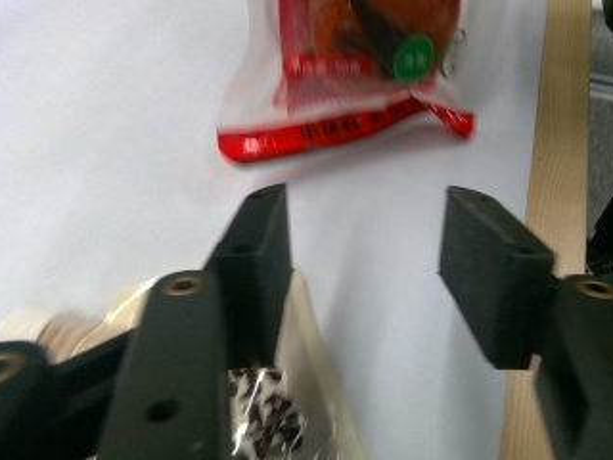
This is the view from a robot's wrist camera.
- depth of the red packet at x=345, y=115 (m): 0.183
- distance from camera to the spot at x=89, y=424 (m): 0.067
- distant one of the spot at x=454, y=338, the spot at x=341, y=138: spot at x=341, y=138
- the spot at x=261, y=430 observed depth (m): 0.116
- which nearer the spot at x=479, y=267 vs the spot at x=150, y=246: spot at x=479, y=267
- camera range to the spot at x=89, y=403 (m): 0.067
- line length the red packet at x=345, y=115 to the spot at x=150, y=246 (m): 0.098
